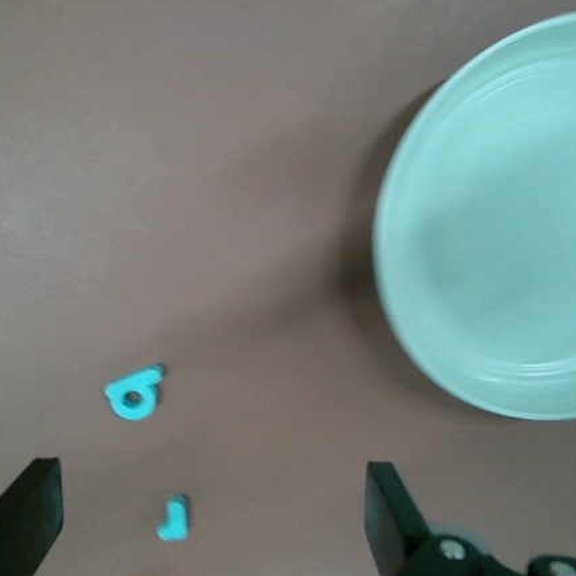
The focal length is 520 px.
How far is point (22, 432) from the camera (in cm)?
29.6
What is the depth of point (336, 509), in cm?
31.2
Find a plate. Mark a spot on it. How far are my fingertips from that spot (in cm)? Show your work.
Where the fingertips would meet: pixel (218, 473), depth ~ 16.4 cm
Plate: pixel (544, 216), depth ~ 26.9 cm
Forward = object depth - fingertip depth = 26.9 - 16.4 = 10.5 cm
Right of the fingertips ~ 16.4 cm
Down from the fingertips ~ -9.6 cm
Total distance = sqrt(forward**2 + right**2 + down**2) = sqrt(10.5**2 + 16.4**2 + (-9.6)**2) = 21.7 cm
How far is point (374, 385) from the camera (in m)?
0.29
